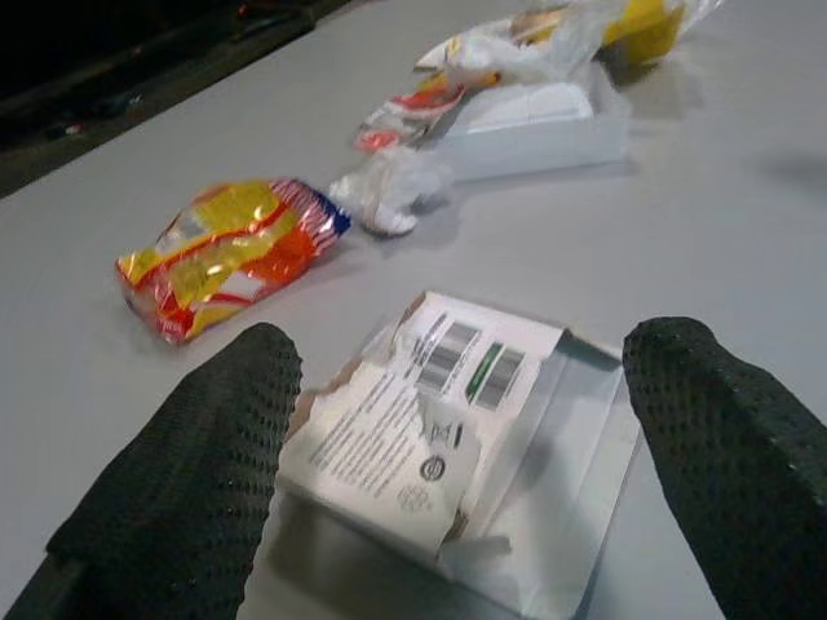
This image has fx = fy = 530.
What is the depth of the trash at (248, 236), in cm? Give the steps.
Actual size ≈ 12.2 cm
Edge pixels: (131, 306), (319, 194)
Apparent size = sqrt((319 - 131)^2 + (306 - 194)^2) = 219 px
Distance from the camera = focal length * actual size / apparent size = 530 * 12.2 / 219 = 29.5 cm
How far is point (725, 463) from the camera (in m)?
0.069
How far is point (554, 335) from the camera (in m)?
0.187
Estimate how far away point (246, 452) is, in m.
0.076
